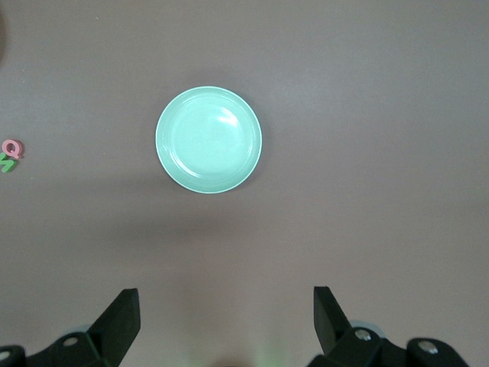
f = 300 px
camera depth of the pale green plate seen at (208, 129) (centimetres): 56.5
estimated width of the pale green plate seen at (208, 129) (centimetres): 19.7
